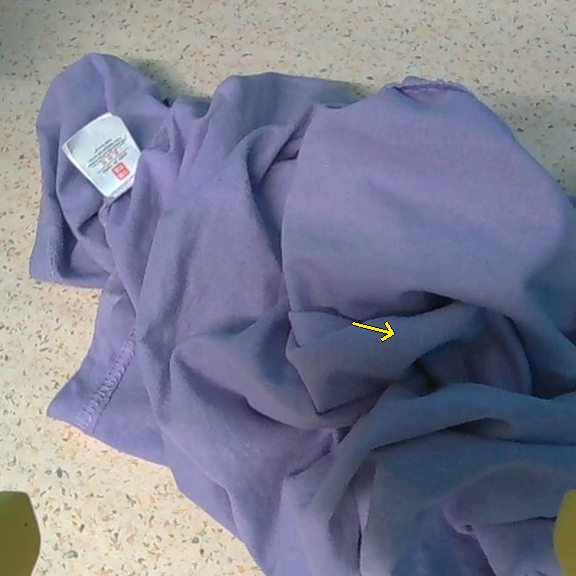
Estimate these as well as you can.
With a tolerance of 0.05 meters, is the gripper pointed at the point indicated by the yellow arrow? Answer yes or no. yes
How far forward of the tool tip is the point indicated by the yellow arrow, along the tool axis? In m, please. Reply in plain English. In the gripper's forward direction, the gap from the tips to the point indicated by the yellow arrow measures 0.073 meters.
